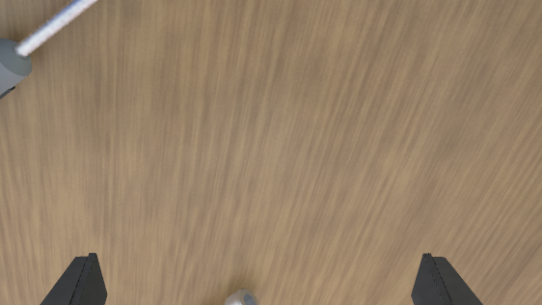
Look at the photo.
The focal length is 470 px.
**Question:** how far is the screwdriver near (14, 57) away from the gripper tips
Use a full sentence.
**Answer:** The distance separating the screwdriver near (14, 57) from the fingertips is 8.8cm.

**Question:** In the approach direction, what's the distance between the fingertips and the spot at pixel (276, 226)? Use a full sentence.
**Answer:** In the gripper's forward direction, the gap from the tips to the spot at pixel (276, 226) measures 3.6cm.

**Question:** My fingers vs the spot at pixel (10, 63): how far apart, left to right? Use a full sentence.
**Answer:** Taken left-right from the claw, the spot at pixel (10, 63) is located 6.6cm left.

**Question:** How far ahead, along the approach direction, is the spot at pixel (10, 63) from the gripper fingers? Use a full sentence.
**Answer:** The along-axis distance from the fingertips to the spot at pixel (10, 63) works out to 2.4cm.

